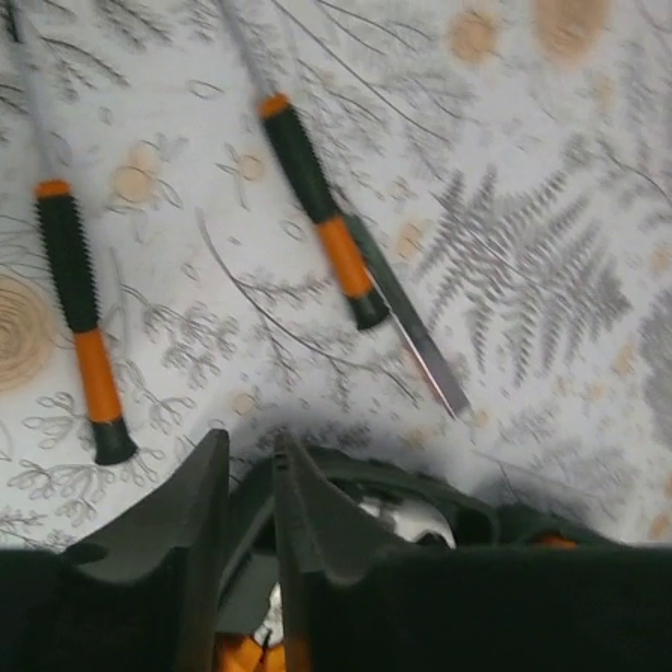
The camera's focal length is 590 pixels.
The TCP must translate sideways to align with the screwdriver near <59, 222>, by 5.6 centimeters to the left.
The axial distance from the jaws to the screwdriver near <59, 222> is 6.2 centimeters.
